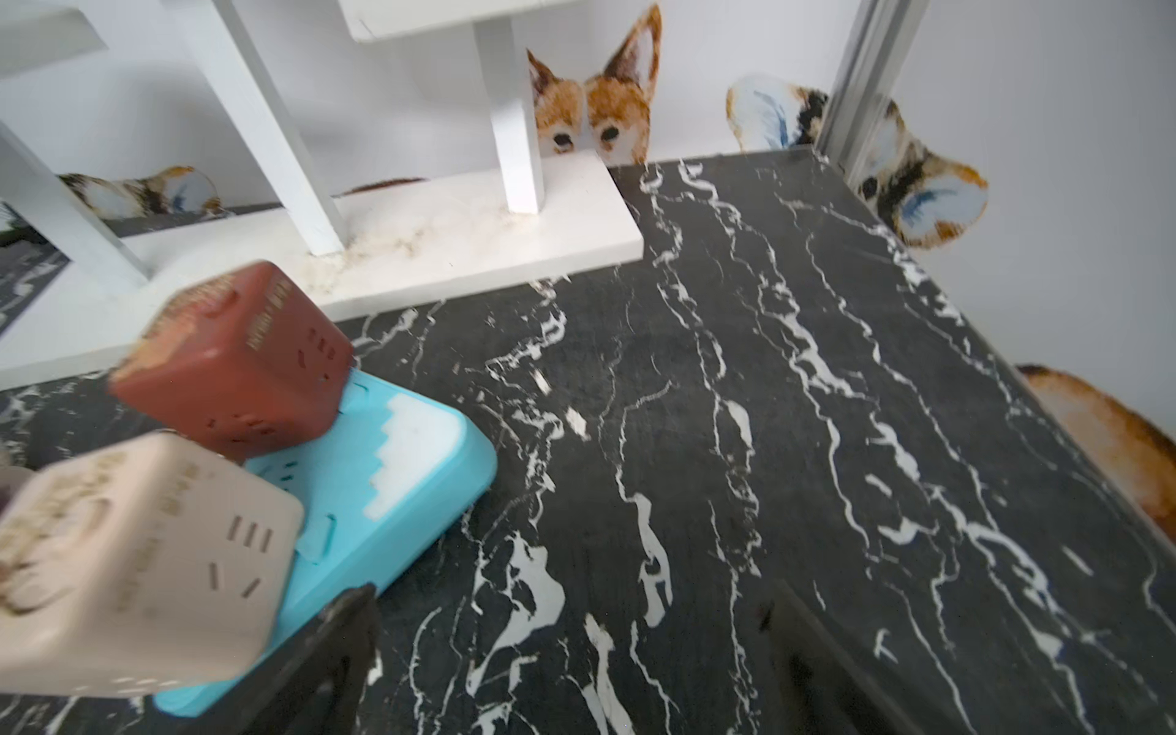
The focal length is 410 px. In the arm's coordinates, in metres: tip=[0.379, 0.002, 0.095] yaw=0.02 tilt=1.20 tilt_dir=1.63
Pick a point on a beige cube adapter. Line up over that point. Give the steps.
Beige cube adapter: pixel (127, 559)
Going straight down, the gripper lands at: (593, 671)
Gap right in the image ~ -0.117 m
Gap up in the image ~ 0.010 m
Image right, in the arm's axes = (cos(yaw), sin(yaw)) = (cos(0.02), sin(0.02)) = (1.000, 0.020)
Image up, in the arm's axes = (-sin(yaw), cos(yaw)) = (-0.020, 1.000)
Move = gap right * image right + gap up * image up = -0.117 * (1.000, 0.020) + 0.010 * (-0.020, 1.000) = (-0.117, 0.008) m
New position = tip + move = (0.379, 0.002) + (-0.117, 0.008) = (0.262, 0.010) m
Distance to move = sqrt((-0.117)**2 + 0.008**2) = 0.117 m
Lined up to begin with (within 0.02 m)? 0.117 >= 0.02, so no
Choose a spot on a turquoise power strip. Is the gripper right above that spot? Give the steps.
Turquoise power strip: pixel (407, 484)
Going straight down, the gripper lands at: (593, 671)
Gap right in the image ~ -0.070 m
Gap up in the image ~ 0.051 m
Image right, in the arm's axes = (cos(yaw), sin(yaw)) = (cos(0.02), sin(0.02)) = (1.000, 0.020)
Image up, in the arm's axes = (-sin(yaw), cos(yaw)) = (-0.020, 1.000)
Move = gap right * image right + gap up * image up = -0.070 * (1.000, 0.020) + 0.051 * (-0.020, 1.000) = (-0.071, 0.050) m
New position = tip + move = (0.379, 0.002) + (-0.071, 0.050) = (0.308, 0.052) m
Distance to move = sqrt((-0.071)**2 + 0.050**2) = 0.087 m
Lined up (within 0.02 m)? 0.087 >= 0.02, so no
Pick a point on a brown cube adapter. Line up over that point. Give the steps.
Brown cube adapter: pixel (236, 362)
Going straight down, the gripper lands at: (593, 671)
Gap right in the image ~ -0.126 m
Gap up in the image ~ 0.078 m
Image right, in the arm's axes = (cos(yaw), sin(yaw)) = (cos(0.02), sin(0.02)) = (1.000, 0.020)
Image up, in the arm's axes = (-sin(yaw), cos(yaw)) = (-0.020, 1.000)
Move = gap right * image right + gap up * image up = -0.126 * (1.000, 0.020) + 0.078 * (-0.020, 1.000) = (-0.128, 0.075) m
New position = tip + move = (0.379, 0.002) + (-0.128, 0.075) = (0.251, 0.077) m
Distance to move = sqrt((-0.128)**2 + 0.075**2) = 0.148 m
Lined up to begin with (within 0.02 m)? 0.148 >= 0.02, so no
